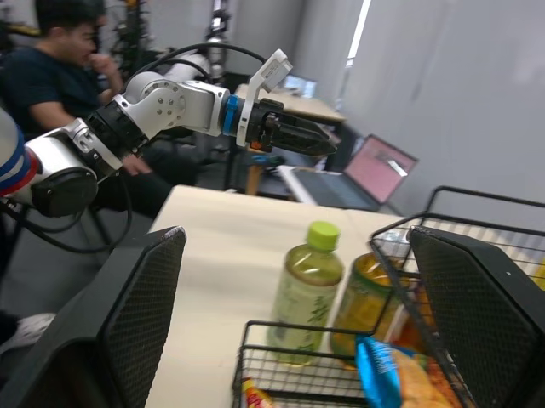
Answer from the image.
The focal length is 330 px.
Tell me: the spot at pixel (523, 275) or the seated person at (51, 59), which is nearer the camera?

spot at pixel (523, 275)

Give me the depth of the spot at pixel (161, 104). Measure in inches. Roughly is fine. Number only.

14

From this vantage point, how far off is the spot at pixel (34, 165)? Measure in inches. Roughly is fine. Number only.

12

Which of the spot at pixel (427, 263) or the spot at pixel (335, 321) is the shorter distance from the camera?

spot at pixel (427, 263)

How far does the camera sit from the spot at pixel (158, 342)? Measure in inches. Roughly is fine. Number only.

3

Can you tell how far the spot at pixel (48, 167) is from the camera? Measure in inches. Roughly is fine. Number only.

13

